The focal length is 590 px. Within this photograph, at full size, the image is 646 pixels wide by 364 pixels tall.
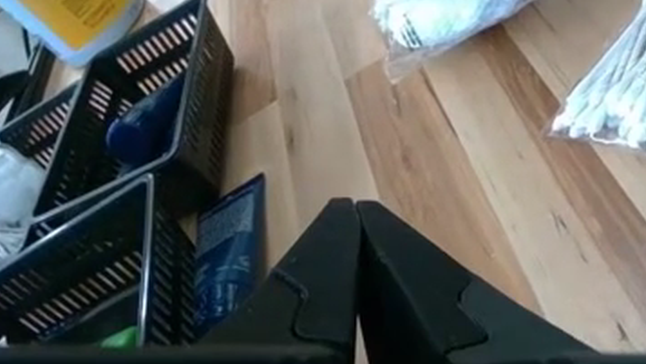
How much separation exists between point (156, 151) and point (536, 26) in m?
0.22

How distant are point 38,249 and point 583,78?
11.11 inches

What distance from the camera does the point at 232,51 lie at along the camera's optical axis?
1.424 feet

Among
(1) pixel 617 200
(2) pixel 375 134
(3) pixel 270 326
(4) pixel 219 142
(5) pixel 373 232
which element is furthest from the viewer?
(4) pixel 219 142

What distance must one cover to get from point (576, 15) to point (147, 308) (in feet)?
0.76

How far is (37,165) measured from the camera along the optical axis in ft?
1.41

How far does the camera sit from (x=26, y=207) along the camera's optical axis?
40.2 cm

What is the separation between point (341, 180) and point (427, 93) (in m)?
0.06

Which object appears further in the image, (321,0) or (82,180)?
(321,0)

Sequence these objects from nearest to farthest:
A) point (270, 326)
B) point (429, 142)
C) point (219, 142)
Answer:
point (270, 326), point (429, 142), point (219, 142)

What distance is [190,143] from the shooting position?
31.2 centimetres

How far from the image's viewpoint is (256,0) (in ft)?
1.52

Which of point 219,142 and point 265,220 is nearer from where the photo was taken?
point 265,220

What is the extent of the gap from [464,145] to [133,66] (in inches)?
10.54

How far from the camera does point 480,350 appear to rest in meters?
0.06

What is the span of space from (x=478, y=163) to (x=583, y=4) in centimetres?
9.4

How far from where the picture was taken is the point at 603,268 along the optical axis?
20.4cm

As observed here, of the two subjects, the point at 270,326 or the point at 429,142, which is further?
the point at 429,142

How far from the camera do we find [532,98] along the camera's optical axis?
10.18 inches

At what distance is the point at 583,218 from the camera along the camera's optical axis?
218 mm

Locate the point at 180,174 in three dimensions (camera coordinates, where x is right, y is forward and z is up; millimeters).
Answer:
(-75, 303, 4)

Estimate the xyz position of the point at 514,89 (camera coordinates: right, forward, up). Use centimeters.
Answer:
(8.7, 26.7, 4.2)

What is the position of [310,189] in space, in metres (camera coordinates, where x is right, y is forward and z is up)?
(-0.007, 0.305, -0.003)
